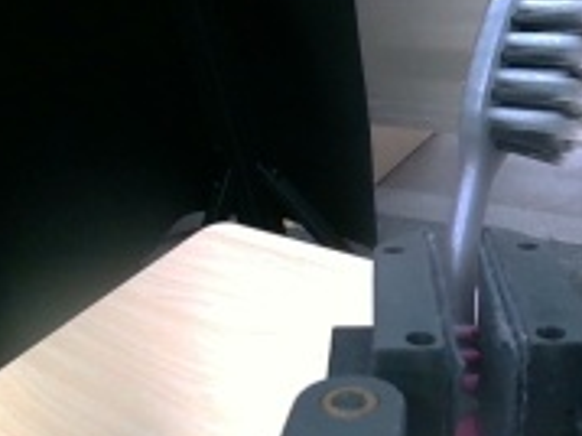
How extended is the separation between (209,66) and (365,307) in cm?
109.9

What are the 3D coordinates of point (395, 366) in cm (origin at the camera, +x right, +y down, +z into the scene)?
(1.2, 1.6, 7.7)

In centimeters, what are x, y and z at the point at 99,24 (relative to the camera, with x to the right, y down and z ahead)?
(-36.2, -37.3, 144.6)

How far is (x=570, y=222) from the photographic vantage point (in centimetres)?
179.1

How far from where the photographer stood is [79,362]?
57.0 centimetres

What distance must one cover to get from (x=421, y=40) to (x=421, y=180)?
21.18 inches

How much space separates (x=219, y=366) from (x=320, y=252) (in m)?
0.150

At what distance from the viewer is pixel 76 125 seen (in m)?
1.435

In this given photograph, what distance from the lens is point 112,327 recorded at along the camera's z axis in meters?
0.604

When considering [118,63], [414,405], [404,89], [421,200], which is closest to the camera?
[414,405]

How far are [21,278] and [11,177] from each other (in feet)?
0.627

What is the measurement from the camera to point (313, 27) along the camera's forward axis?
1.382m

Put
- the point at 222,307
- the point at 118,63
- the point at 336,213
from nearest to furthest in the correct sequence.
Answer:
the point at 222,307 → the point at 118,63 → the point at 336,213

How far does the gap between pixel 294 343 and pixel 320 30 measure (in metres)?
0.966

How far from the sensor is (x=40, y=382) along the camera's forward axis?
0.560 metres

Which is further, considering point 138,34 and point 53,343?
point 138,34

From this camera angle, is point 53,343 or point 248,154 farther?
point 248,154

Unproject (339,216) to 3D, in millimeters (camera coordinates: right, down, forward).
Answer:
(118, -3, 1640)

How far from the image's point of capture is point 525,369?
2.89 inches

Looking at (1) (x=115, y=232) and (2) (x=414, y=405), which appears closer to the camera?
(2) (x=414, y=405)

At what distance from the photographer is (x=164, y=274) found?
657 millimetres

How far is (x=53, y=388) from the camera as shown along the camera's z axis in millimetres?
551

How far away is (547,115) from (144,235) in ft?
5.098
